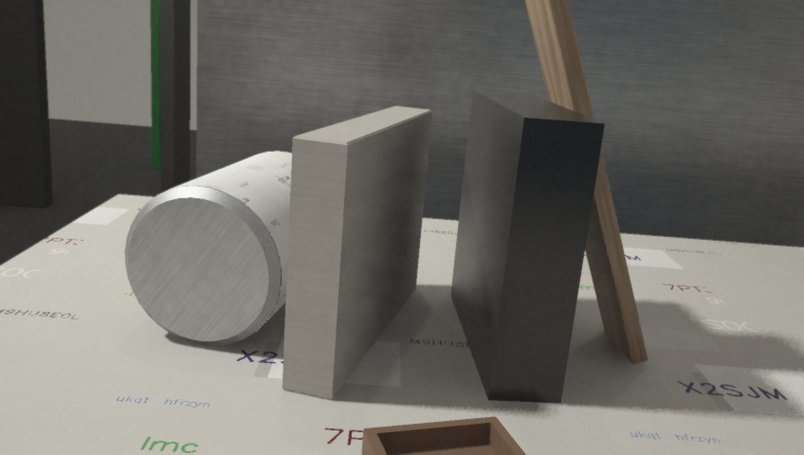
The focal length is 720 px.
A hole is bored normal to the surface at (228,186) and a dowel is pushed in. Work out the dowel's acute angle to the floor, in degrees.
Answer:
around 79°
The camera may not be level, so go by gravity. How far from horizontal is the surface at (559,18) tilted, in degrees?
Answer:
around 90°
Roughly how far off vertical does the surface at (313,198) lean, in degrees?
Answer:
around 0°
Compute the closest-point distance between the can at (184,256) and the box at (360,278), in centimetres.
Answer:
around 1.4 cm
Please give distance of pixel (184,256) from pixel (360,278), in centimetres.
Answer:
around 7.9 cm
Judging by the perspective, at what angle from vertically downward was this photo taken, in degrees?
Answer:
around 75°
